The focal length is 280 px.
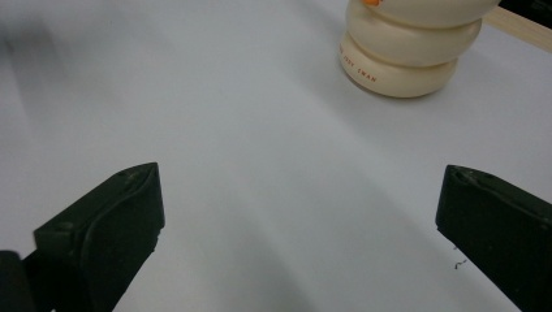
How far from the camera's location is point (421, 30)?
0.635 ft

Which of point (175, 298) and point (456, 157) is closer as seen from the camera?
point (175, 298)

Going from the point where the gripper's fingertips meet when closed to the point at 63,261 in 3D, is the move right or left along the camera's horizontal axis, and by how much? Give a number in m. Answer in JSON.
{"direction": "left", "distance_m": 0.049}

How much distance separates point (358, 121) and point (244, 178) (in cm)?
10.6

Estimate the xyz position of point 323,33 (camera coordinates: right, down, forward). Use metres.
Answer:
(0.052, -0.134, 0.307)

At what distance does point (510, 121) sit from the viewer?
0.761 feet

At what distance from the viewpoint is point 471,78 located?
0.862 feet

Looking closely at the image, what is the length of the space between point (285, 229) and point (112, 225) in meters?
0.131

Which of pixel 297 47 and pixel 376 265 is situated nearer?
pixel 376 265

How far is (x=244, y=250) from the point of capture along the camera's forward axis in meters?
0.174

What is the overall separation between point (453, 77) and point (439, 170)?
0.113m

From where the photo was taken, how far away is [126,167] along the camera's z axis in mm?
209

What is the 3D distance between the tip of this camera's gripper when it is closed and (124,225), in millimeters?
65

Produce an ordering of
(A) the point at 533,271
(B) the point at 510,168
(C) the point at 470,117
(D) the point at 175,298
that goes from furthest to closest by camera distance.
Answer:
(C) the point at 470,117
(B) the point at 510,168
(D) the point at 175,298
(A) the point at 533,271

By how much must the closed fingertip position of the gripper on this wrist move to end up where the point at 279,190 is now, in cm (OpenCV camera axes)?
(-0.6, 1.8, 8.5)

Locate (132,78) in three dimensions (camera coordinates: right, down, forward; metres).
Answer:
(-0.135, -0.073, 0.266)

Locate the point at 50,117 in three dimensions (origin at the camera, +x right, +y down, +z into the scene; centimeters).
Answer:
(-19.1, -3.2, 23.7)

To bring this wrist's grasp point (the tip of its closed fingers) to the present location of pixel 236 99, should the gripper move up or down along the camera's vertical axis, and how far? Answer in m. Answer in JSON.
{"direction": "up", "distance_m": 0.056}

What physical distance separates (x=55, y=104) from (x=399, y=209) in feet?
0.960

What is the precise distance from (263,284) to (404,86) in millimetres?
183

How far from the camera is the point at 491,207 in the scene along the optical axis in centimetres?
7.1

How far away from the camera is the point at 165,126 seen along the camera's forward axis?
23.1 cm

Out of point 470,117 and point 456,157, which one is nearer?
point 456,157

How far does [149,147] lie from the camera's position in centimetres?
21.9

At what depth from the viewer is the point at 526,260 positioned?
0.064 meters

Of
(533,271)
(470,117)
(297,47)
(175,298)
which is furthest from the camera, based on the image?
(297,47)

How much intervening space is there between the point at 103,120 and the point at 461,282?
0.924 feet
